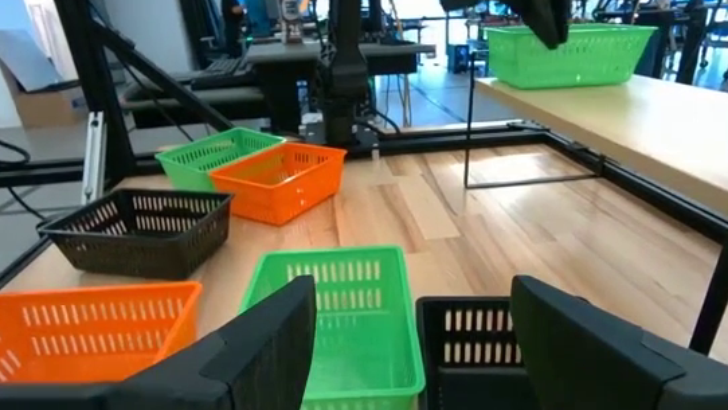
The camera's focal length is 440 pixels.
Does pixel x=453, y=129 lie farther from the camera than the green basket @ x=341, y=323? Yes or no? Yes
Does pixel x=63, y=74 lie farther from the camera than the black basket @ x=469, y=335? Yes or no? Yes
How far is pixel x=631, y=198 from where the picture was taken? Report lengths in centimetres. 54.8 centimetres
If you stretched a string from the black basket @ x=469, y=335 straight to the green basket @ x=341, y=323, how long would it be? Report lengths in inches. 4.3 inches
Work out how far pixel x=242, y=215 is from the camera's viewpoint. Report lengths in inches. 21.4 inches
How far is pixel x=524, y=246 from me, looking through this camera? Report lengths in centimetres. 45.4 centimetres
